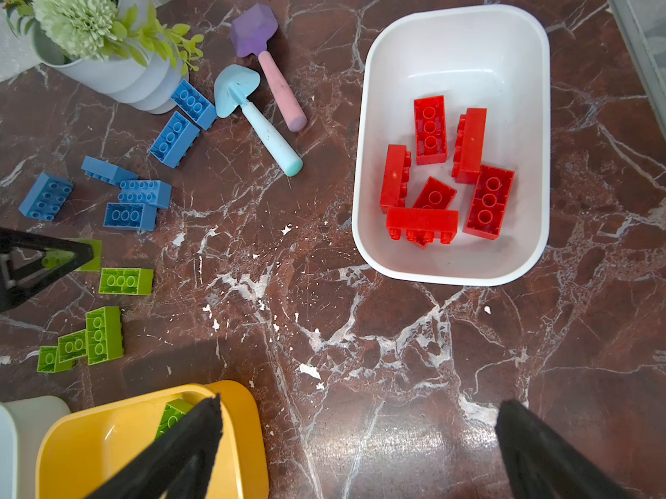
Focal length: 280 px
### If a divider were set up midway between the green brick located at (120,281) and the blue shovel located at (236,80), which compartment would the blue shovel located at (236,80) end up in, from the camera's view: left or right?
right

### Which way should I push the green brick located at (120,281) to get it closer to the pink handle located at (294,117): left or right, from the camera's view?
right

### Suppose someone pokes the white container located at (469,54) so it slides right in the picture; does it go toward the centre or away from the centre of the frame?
away from the centre

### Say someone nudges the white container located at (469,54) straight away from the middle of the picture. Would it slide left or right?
right

